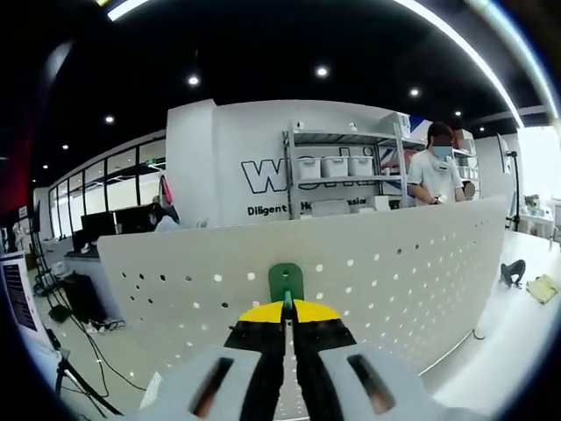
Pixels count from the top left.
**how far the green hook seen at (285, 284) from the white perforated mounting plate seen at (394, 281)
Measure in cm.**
10.7

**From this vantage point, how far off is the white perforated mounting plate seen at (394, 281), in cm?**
14.6

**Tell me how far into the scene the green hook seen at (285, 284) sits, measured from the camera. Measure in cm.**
12.8

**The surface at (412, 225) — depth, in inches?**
5.5

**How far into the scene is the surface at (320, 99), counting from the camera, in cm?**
253.2

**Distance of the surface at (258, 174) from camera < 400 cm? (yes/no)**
yes

